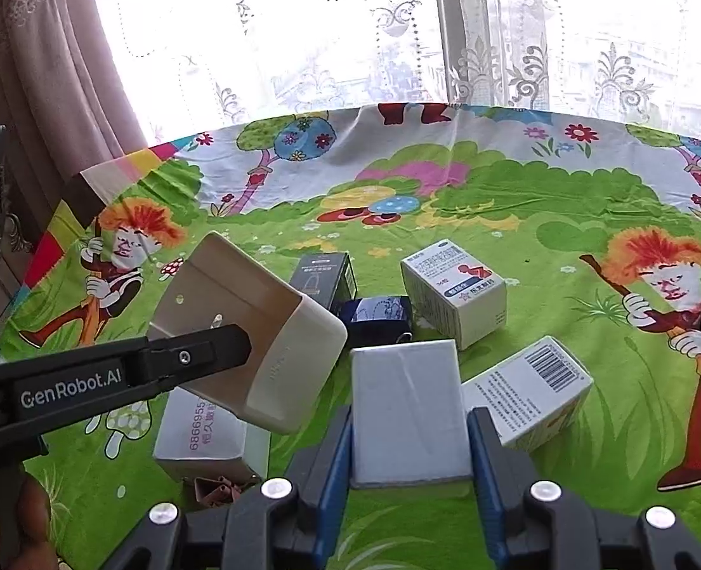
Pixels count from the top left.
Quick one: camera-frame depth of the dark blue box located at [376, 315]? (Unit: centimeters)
25.7 cm
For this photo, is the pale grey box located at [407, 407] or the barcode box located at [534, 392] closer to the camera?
The pale grey box
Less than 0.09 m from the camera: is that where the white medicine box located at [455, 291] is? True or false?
False
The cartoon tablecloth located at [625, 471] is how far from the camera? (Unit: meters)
0.153 m
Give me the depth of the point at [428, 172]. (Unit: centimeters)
44.8 cm
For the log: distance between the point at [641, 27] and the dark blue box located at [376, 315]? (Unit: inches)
20.3 in
